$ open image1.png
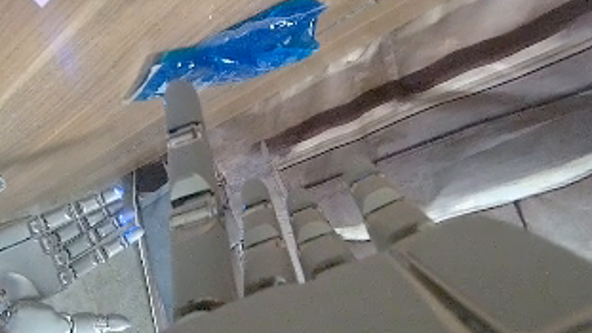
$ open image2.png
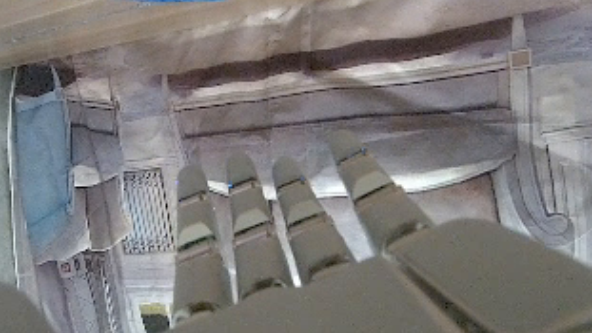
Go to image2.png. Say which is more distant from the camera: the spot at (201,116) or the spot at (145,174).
the spot at (145,174)
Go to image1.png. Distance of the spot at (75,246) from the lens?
~51.4 cm
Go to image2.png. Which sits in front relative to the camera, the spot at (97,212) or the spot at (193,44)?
the spot at (193,44)
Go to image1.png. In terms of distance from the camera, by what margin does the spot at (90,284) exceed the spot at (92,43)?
~76.5 cm
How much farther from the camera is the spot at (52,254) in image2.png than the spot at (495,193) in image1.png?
32.1 cm
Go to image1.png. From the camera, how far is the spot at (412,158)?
~75.3 cm
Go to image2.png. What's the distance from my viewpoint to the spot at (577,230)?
~68.9 cm
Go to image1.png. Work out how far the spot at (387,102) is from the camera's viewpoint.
~77.5 cm
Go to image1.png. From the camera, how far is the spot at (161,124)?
~67.0 cm
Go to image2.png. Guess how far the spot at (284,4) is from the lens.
~72.3 cm
